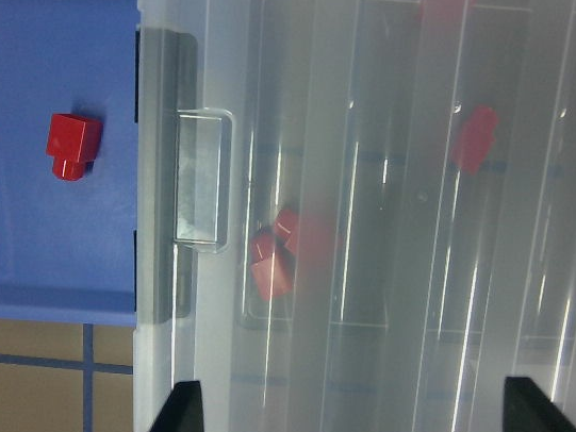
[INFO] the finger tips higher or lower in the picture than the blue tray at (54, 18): lower
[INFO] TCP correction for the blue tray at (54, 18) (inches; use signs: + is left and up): (9.6, 7.7)
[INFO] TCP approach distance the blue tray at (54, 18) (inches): 11.8
